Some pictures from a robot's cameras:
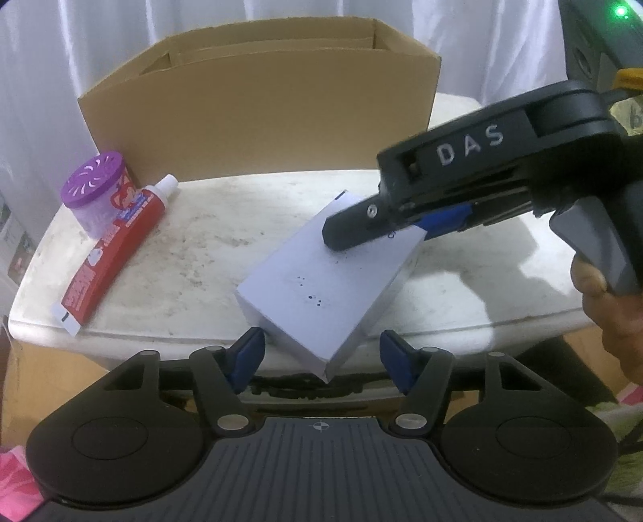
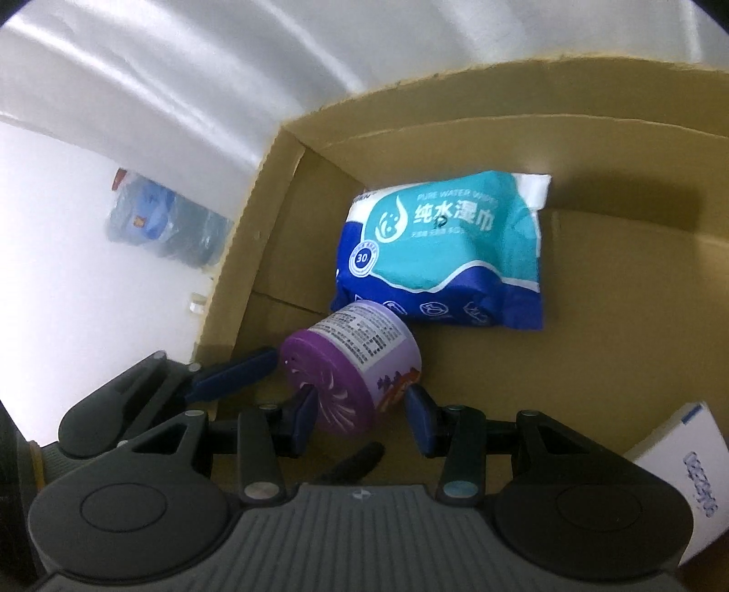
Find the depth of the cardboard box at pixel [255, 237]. around 19.9 centimetres
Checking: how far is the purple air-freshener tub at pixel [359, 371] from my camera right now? around 13.4 centimetres
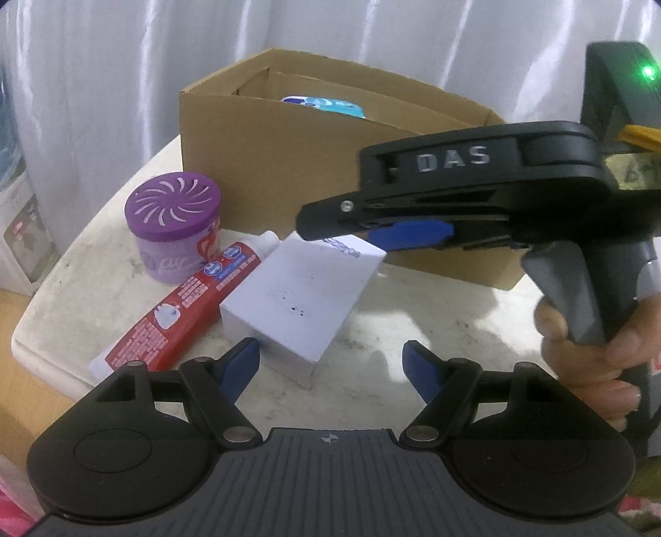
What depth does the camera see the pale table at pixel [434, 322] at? around 22.0 centimetres
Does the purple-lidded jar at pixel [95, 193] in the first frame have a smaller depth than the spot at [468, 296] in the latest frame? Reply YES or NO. YES
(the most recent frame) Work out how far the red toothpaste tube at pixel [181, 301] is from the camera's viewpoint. around 16.7 centimetres
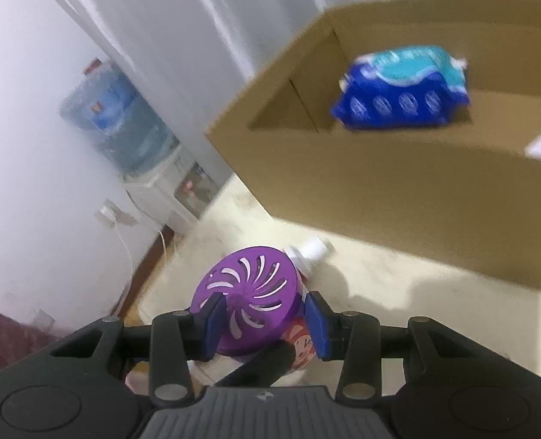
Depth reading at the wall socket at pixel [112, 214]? around 112.8 centimetres
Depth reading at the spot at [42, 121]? around 80.5 centimetres
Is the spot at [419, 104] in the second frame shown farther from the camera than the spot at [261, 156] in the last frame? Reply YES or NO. NO
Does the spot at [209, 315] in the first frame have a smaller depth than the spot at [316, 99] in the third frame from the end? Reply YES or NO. YES
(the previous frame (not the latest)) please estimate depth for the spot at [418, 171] around 8.3 centimetres
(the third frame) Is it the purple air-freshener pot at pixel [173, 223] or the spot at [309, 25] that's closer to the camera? the purple air-freshener pot at pixel [173, 223]
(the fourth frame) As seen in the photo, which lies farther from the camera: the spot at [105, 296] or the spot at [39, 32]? the spot at [105, 296]
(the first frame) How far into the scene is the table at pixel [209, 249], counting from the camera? around 20.5 centimetres
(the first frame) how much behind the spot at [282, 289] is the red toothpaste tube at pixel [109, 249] around 4.9 centimetres
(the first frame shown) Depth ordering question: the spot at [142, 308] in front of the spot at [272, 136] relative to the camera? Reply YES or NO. YES
